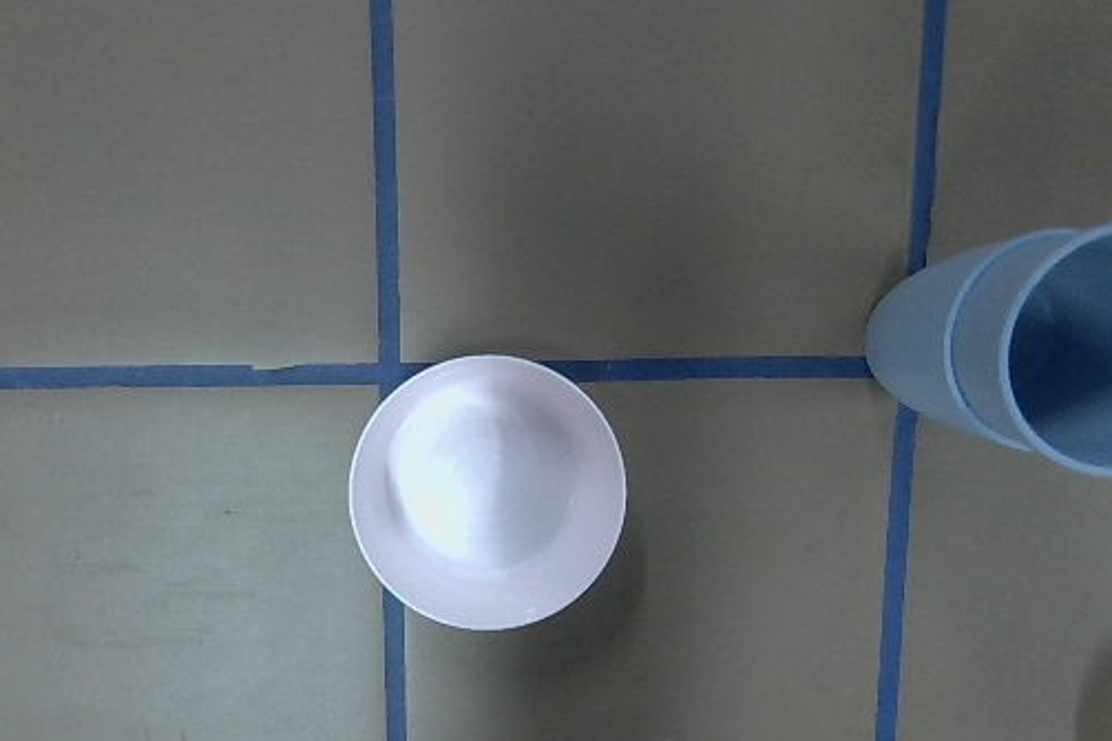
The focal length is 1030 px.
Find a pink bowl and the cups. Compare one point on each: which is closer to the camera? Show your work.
Pink bowl: pixel (487, 489), depth ≈ 48.1 cm
Cups: pixel (1033, 352), depth ≈ 43.1 cm
Comparison: 43.1 < 48.1
Closer: cups
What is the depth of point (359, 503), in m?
0.446
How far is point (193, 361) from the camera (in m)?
0.475
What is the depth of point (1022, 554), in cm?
48.4
